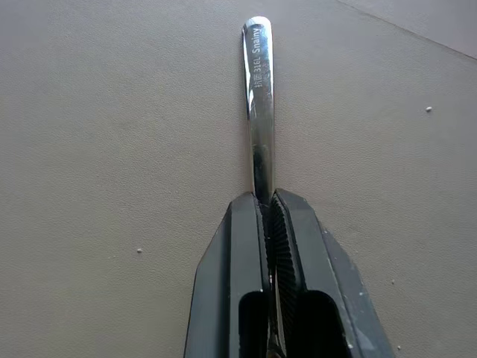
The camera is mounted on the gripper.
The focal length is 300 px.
<question>How wide is the spoon, for grasping purposes, in inches?</question>
<answer>About 0.4 inches</answer>
